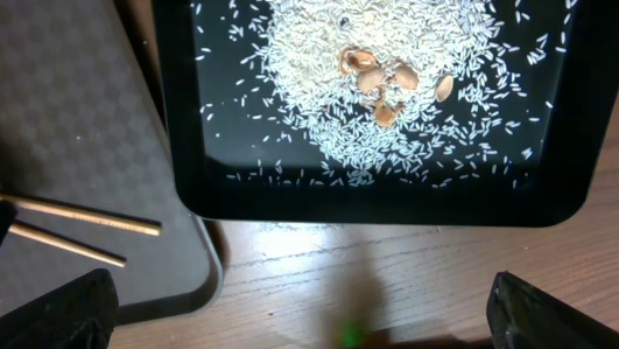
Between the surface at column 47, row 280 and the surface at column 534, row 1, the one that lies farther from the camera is the surface at column 47, row 280.
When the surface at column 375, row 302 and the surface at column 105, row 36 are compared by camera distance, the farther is the surface at column 375, row 302.
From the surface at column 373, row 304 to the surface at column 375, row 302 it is 0.2 cm.
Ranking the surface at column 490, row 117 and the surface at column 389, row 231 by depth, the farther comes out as the surface at column 389, row 231.
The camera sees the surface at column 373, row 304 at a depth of 33.5 cm.
